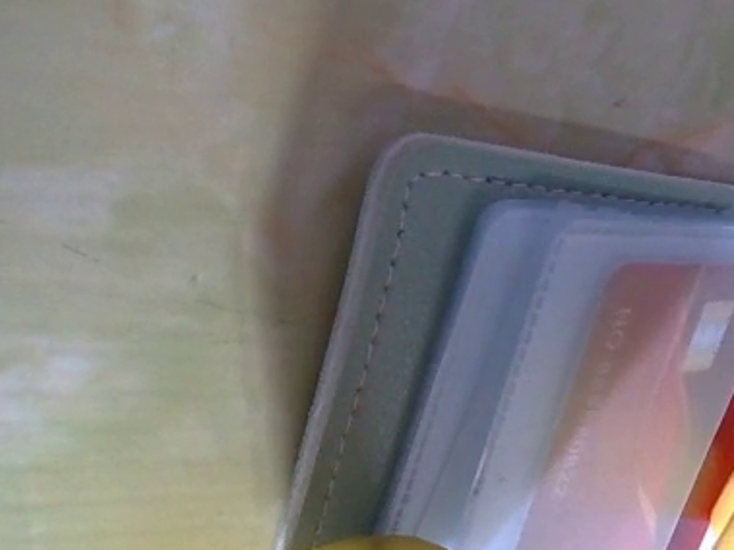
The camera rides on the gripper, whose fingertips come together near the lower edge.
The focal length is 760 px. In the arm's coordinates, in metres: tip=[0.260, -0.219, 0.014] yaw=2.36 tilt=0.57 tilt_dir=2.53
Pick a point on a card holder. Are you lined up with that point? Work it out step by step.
Card holder: at (370, 351)
Going straight down, the gripper lands at: (378, 529)
Offset right in the picture ≈ -0.002 m
Offset up in the picture ≈ 0.026 m
Picture right, in the arm's axes = (cos(yaw), sin(yaw)) = (cos(2.36), sin(2.36)) = (-0.710, 0.704)
Picture up, in the arm's axes = (-sin(yaw), cos(yaw)) = (-0.704, -0.710)
Move = offset right * picture right + offset up * picture up = -0.002 * (-0.710, 0.704) + 0.026 * (-0.704, -0.710) = (-0.017, -0.020) m
Target = tip + move = (0.260, -0.219) + (-0.017, -0.020) = (0.243, -0.239) m
Distance to move = sqrt((-0.017)^2 + (-0.020)^2) = 0.026 m
Lined up (within 0.02 m)? 0.026 >= 0.02, so no
